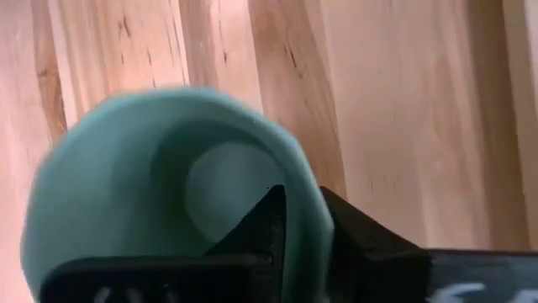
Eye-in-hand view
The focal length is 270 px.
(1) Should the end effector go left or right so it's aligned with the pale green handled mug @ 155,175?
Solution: left
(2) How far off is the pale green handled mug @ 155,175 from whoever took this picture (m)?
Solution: 0.138
